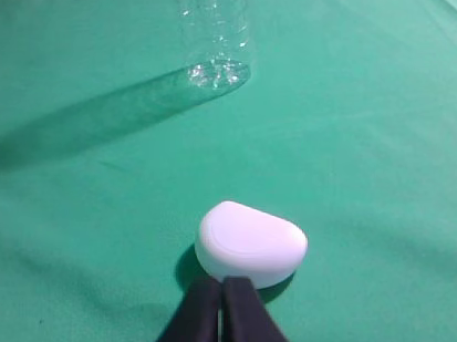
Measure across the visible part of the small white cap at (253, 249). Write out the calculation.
Physical size ≈ 5.3 cm
Edges: (198, 230), (298, 266)
Apparent size = √((298 − 198)² + (266 − 230)²) = 106 px
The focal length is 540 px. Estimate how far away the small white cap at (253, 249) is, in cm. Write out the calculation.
Depth = focal length × physical size / apparent size = 540 × 5.3 / 106 = 27.0 cm
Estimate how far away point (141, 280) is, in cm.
29.6
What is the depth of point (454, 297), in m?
0.265
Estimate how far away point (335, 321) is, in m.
0.264
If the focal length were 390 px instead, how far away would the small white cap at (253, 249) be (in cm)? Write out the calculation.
Depth = focal length × physical size / apparent size = 390 × 5.3 / 106 = 19.5 cm
